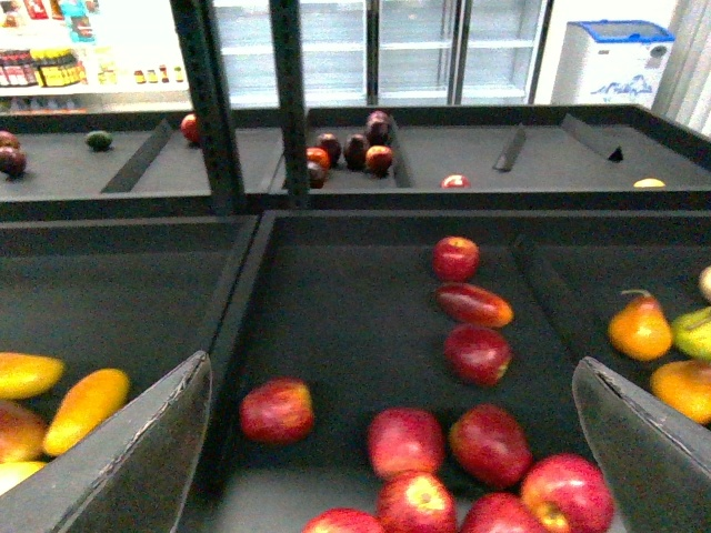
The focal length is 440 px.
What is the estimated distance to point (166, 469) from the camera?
0.080 metres

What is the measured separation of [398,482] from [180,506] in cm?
38.3

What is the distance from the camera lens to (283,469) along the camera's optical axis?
51.7cm

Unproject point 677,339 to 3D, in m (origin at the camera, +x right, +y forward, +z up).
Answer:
(0.483, 0.658, -0.101)

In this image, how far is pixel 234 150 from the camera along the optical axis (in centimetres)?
86.9

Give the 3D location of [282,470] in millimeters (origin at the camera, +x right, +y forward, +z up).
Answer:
(-85, 516, -232)

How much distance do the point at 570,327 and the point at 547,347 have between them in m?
0.047

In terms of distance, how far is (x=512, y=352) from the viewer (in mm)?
666

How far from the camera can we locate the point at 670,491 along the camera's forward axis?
0.241 feet

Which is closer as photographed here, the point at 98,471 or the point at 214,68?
the point at 98,471

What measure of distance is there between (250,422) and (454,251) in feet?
1.555

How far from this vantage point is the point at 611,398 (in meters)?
0.086

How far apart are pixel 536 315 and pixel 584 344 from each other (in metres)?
0.113

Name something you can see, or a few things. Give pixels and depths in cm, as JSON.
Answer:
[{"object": "apples", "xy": [404, 441], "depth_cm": 48.3}]

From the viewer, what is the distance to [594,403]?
92 millimetres

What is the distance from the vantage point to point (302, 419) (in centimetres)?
52.4

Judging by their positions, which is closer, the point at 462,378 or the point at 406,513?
the point at 406,513

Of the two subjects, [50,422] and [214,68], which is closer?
[50,422]
